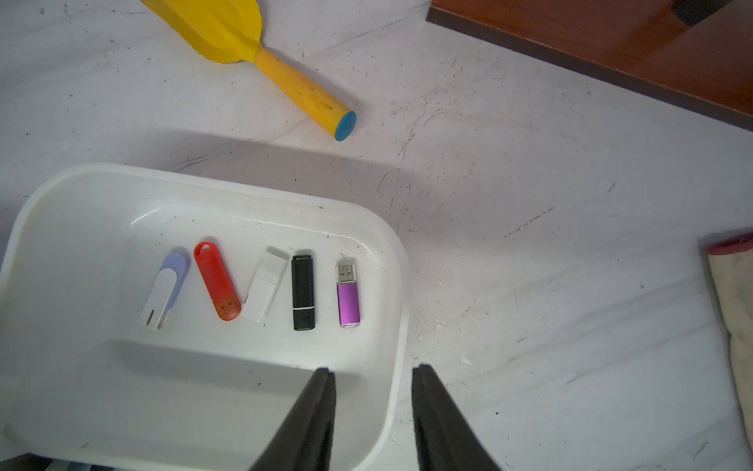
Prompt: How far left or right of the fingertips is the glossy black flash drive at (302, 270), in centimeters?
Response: 6.0 centimetres left

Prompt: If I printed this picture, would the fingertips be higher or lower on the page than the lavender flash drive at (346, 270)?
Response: lower

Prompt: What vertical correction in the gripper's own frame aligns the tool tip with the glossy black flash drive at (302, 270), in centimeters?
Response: 3.8 centimetres down

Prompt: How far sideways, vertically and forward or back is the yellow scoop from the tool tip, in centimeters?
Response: 13.9 centimetres left, 13.6 centimetres up, 22.1 centimetres forward

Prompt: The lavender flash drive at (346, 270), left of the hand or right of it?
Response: left

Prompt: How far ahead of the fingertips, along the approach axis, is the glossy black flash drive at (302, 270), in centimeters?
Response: approx. 12.1 centimetres

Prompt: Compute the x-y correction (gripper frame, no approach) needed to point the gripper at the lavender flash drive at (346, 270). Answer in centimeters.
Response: 2.4 centimetres left, 4.2 centimetres down

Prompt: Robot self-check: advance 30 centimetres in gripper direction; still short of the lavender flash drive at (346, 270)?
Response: nope

